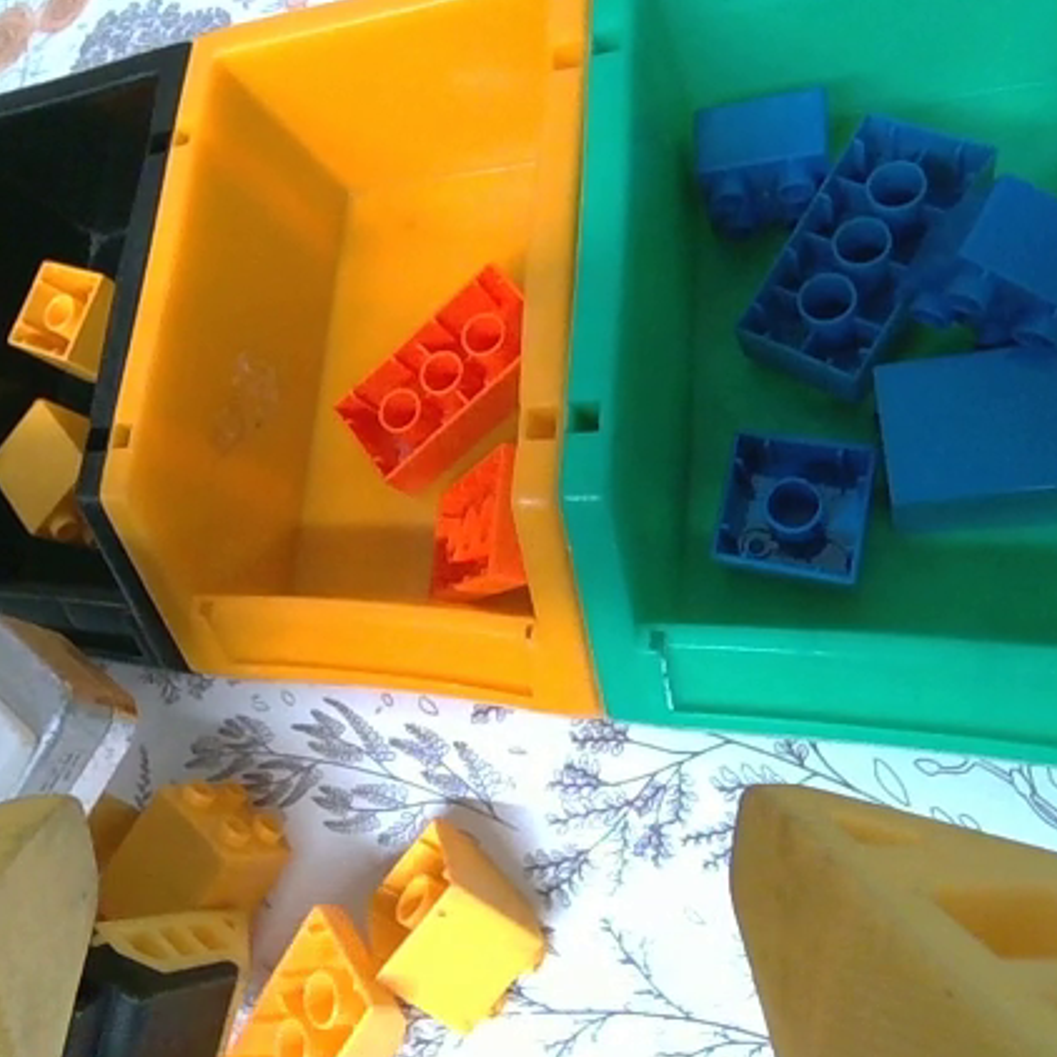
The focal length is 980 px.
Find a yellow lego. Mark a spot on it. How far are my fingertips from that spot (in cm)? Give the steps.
Where the fingertips would meet: pixel (413, 835), depth ≈ 9.3 cm
Yellow lego: pixel (61, 324), depth ≈ 33.7 cm
Ahead = object depth - fingertip depth = 33.7 - 9.3 = 24.4 cm
Right of the fingertips ≈ -11.8 cm
Down from the fingertips ≈ -8.3 cm
Distance = √(ahead² + right² + down²) = √(24.4² + (-11.8)² + (-8.3)²) = 28.3 cm
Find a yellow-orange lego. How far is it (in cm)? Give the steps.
Location: (457, 933)
Opposite edges: (388, 875), (507, 987)
Apparent size = √((507 - 388)² + (987 - 875)²) = 163 px
Actual size ≈ 4.1 cm
Distance = focal length × actual size / apparent size = 980 × 4.1 / 163 = 24.7 cm
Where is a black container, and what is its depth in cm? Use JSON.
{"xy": [38, 174], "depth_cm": 35.3}
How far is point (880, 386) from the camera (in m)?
0.213
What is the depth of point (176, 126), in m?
0.277
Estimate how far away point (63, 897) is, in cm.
8.7
